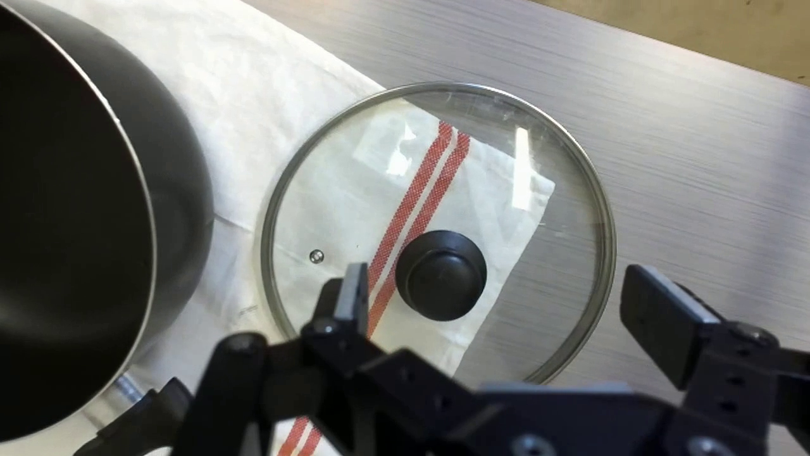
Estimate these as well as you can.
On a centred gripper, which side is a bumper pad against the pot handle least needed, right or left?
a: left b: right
b
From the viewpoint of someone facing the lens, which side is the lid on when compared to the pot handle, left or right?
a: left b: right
a
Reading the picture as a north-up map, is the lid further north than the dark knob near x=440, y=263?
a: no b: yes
b
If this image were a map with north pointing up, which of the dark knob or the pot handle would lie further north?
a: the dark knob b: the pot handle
a
